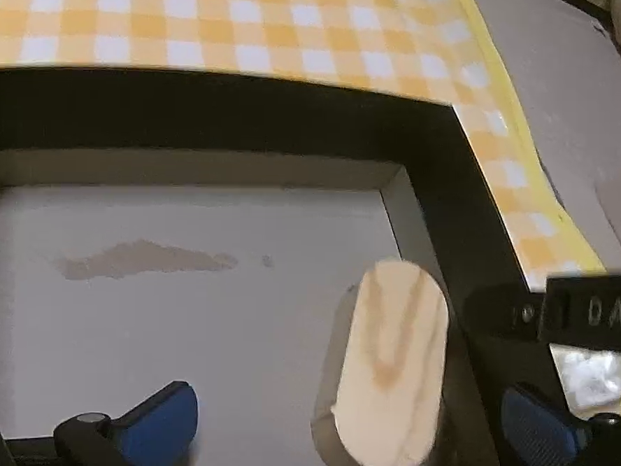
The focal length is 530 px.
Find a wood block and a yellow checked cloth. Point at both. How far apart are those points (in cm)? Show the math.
Wood block: pixel (377, 411), depth ~ 19.2 cm
Yellow checked cloth: pixel (155, 1), depth ~ 25.9 cm
Gap across the image ~ 24.1 cm
Depth gap = 25.9 - 19.2 = 6.7 cm
Total distance = sqrt(gap across the image**2 + depth gap**2) = sqrt(24.1**2 + 6.7**2) = 25.0 cm
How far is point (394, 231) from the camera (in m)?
0.263
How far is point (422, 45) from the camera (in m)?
0.327
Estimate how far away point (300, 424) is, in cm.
20.1
